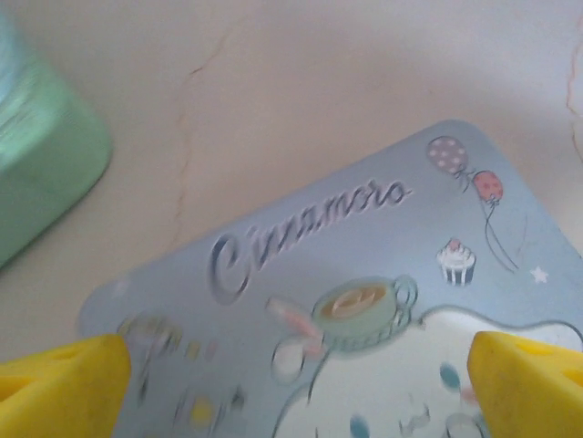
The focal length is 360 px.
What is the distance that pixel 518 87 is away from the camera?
0.246 meters

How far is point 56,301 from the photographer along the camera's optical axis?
7.93 inches

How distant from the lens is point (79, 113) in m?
0.196

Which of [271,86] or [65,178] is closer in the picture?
[65,178]

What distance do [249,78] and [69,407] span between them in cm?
22.5

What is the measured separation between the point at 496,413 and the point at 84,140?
0.222m

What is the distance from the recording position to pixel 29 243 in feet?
0.698

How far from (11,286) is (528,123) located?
13.26 inches

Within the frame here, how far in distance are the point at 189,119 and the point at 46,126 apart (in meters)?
0.086

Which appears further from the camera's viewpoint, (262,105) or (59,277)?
(262,105)

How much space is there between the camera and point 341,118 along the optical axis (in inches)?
9.41

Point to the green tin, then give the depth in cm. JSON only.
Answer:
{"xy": [46, 155], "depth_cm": 18.2}

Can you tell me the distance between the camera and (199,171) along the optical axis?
0.227 meters

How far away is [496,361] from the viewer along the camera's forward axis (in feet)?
0.269

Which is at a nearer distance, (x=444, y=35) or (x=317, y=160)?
(x=317, y=160)

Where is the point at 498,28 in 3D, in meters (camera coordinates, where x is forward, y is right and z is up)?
(0.263, 0.154, 0.141)

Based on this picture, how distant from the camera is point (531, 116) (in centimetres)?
23.8

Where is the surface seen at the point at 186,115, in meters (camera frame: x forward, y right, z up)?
(0.241, -0.071, 0.069)
